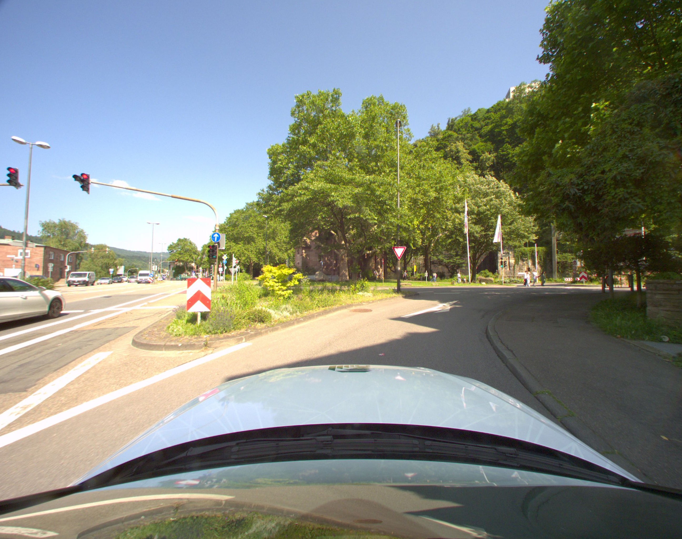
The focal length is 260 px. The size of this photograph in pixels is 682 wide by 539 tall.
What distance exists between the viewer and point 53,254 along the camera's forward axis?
1851 inches

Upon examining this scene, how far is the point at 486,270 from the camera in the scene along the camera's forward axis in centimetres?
7216

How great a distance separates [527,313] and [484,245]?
40.2 m

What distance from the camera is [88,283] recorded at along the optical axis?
126ft

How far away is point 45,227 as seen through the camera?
59.1m

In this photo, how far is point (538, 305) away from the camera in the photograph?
891 centimetres

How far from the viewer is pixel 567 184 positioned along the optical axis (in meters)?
5.56

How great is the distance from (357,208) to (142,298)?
14615 mm

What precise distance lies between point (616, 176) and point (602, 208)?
0.59 meters

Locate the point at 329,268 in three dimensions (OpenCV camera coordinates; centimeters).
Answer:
(-328, 19, 5135)

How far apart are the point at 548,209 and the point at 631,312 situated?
103 inches

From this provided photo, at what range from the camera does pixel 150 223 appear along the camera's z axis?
42355 millimetres

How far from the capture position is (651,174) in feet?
15.6

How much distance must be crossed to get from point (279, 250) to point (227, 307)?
69.7 m

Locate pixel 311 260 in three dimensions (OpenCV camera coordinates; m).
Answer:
(-6.89, -1.56, 51.49)

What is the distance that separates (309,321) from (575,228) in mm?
7196

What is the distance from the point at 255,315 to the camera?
6865 millimetres

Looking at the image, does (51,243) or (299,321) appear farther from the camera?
(51,243)

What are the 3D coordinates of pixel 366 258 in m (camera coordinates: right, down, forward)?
(3.44, -1.59, 43.26)

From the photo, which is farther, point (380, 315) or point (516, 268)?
point (516, 268)

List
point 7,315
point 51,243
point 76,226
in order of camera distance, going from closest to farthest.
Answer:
point 7,315, point 51,243, point 76,226

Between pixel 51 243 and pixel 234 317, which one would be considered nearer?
pixel 234 317

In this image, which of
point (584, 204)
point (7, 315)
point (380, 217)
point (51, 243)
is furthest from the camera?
point (51, 243)
